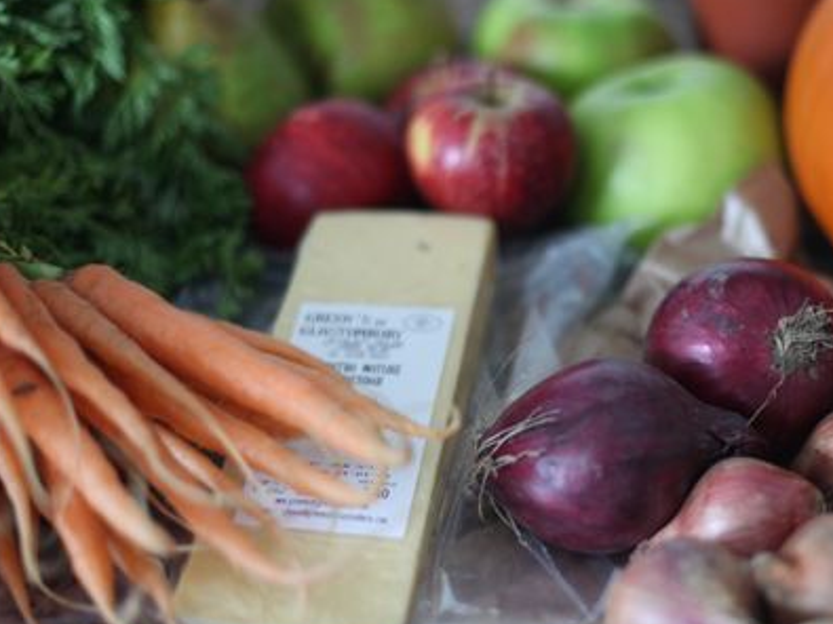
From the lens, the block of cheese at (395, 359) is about 63.8 centimeters away.
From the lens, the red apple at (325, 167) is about 72.6 centimeters away.
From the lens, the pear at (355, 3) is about 80.0 centimeters away.
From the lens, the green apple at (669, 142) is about 73.6 centimeters away.
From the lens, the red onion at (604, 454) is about 56.6 centimeters away.
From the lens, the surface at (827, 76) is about 68.4 centimeters away.
